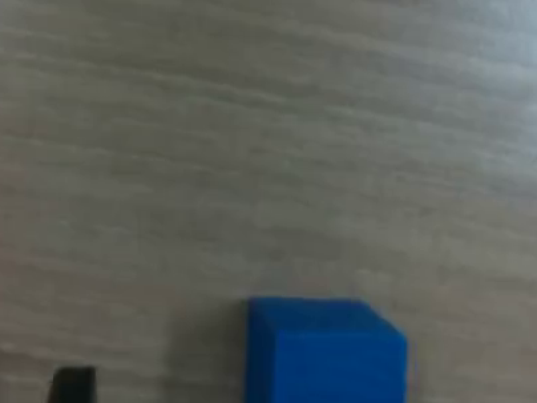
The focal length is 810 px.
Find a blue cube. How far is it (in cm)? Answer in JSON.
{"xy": [326, 358], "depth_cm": 15.2}
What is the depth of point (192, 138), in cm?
17.5
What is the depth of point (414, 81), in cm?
17.7
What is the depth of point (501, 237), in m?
0.179
